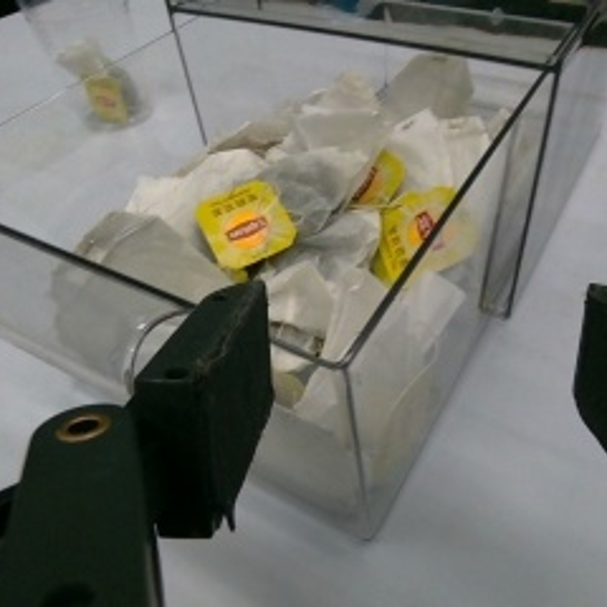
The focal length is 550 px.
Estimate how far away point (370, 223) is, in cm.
19.0
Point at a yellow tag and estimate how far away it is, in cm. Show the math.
Position in the image: (244, 221)
Edges: (210, 241), (282, 205)
Span in pixels = sqrt((282 - 210)**2 + (241 - 205)**2) = 80 px
Real span ~ 2.7 cm
Depth = focal length * real span / span in pixels = 550 * 2.7 / 80 = 18.6 cm
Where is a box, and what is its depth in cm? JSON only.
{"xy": [24, 196], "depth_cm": 19.4}
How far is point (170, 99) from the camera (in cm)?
23.5
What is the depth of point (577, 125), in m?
0.23
